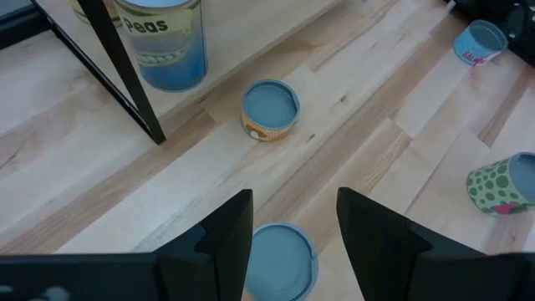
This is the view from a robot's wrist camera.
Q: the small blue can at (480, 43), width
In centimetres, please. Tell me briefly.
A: Something like 7.4 cm.
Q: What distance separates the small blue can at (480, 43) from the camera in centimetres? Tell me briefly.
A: Depth: 41.2 cm.
